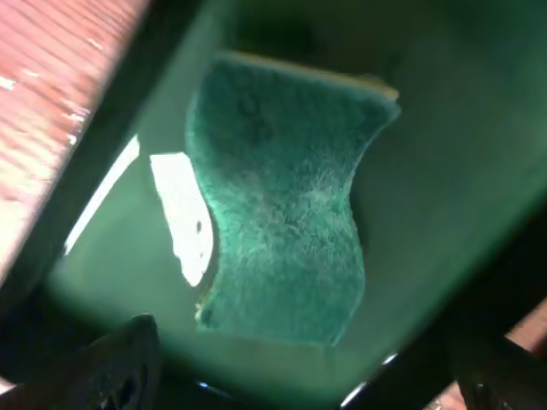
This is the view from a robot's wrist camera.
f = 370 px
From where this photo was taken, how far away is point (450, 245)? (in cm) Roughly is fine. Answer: 18 centimeters
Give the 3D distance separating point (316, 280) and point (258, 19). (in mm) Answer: 107 millimeters
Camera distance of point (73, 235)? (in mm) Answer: 176 millimeters
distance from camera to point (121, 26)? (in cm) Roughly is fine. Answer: 15 centimeters
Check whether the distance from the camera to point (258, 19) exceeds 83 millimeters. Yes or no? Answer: yes
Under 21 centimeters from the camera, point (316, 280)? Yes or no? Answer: yes
